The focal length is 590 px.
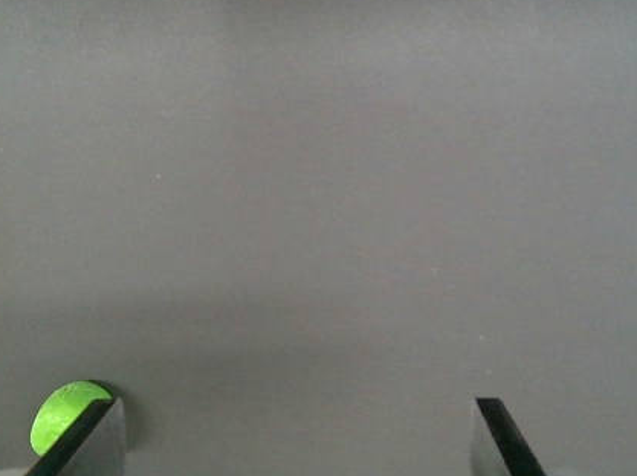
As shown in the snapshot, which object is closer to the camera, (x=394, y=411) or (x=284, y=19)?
(x=284, y=19)

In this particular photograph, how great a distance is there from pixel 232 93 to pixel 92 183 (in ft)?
0.561

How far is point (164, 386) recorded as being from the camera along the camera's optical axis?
636 millimetres

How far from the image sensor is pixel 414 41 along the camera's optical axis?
55.8cm

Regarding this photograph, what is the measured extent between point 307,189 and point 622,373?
37.4 centimetres

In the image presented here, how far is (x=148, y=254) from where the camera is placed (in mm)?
610

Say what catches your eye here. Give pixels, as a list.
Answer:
- apple (58, 417)

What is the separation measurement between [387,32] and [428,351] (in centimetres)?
32.3

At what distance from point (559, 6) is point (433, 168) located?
0.193m

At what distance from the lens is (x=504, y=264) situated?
59.3 centimetres

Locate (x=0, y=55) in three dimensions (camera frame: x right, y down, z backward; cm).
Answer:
(-31.6, -18.2, -58.0)

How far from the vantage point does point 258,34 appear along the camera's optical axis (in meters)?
0.564

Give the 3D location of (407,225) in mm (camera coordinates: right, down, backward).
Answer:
(88, -13, -591)

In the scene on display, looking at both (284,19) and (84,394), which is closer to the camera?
(284,19)

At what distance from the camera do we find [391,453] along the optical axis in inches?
25.07

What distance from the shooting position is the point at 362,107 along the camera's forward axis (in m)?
0.572

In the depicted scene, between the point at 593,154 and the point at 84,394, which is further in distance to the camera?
the point at 84,394

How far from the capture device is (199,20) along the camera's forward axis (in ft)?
1.851
